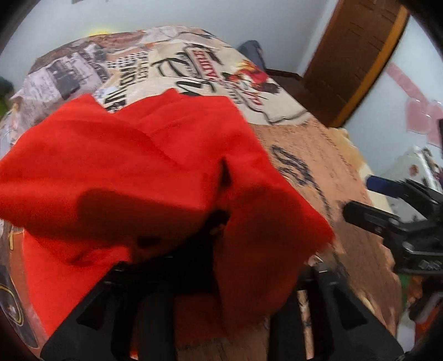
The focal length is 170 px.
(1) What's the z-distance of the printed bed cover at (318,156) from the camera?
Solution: Approx. 25.7 cm.
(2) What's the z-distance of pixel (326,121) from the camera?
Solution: Approx. 134.2 cm.
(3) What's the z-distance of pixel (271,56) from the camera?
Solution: Approx. 137.8 cm.
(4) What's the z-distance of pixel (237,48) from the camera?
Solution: Approx. 116.0 cm.
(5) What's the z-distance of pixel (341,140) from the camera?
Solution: Approx. 28.5 cm.
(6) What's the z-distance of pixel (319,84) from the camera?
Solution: Approx. 148.8 cm.
